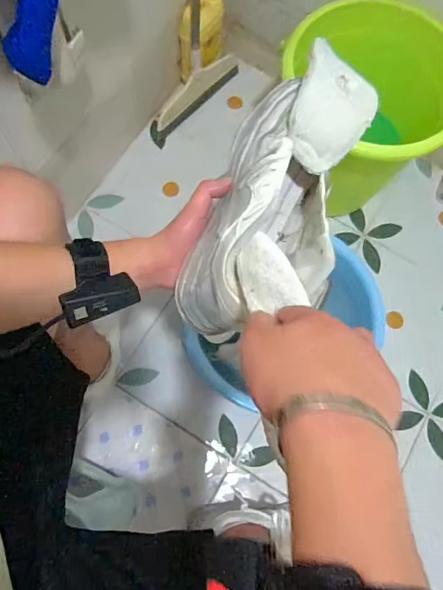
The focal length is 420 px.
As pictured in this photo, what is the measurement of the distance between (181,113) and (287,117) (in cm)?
69.4

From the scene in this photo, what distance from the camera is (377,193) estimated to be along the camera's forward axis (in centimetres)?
101.5

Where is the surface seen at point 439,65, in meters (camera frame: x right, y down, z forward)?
(0.389, -0.409, 0.793)

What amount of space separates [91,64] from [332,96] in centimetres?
44.2

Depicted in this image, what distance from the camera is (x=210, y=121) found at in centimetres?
105.5

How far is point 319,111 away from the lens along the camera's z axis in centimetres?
41.8

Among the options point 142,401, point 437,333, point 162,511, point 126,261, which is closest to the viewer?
point 126,261

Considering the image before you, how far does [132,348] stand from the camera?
857 millimetres

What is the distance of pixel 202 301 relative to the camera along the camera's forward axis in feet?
1.42

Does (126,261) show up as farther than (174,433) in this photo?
No

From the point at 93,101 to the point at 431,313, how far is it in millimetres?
838

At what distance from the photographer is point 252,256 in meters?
0.40

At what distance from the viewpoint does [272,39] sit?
107.6 centimetres

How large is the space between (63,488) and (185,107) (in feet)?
2.90

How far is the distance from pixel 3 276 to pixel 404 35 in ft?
2.65

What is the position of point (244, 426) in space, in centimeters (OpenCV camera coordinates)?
(4.4, 26.9, 83.0)

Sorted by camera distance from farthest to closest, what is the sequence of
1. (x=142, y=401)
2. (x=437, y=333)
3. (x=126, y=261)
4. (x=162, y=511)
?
(x=437, y=333) > (x=142, y=401) > (x=162, y=511) > (x=126, y=261)

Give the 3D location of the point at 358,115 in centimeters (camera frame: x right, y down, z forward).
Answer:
(13.8, -18.2, 44.3)

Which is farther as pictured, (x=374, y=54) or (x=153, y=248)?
(x=374, y=54)

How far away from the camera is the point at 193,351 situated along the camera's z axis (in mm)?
810

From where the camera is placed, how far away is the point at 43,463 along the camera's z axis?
1.559ft

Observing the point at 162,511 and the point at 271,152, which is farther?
the point at 162,511

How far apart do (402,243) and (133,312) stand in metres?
0.65
